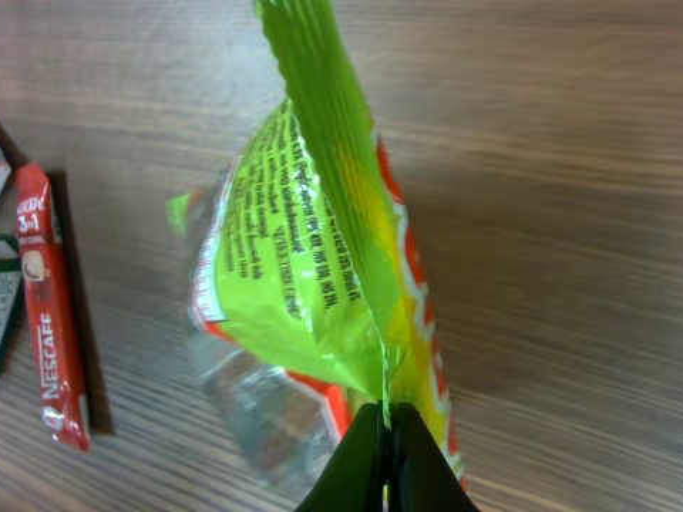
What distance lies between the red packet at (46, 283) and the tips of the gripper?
23.3 centimetres
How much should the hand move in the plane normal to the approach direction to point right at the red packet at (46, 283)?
18.1 centimetres left and 4.3 centimetres down
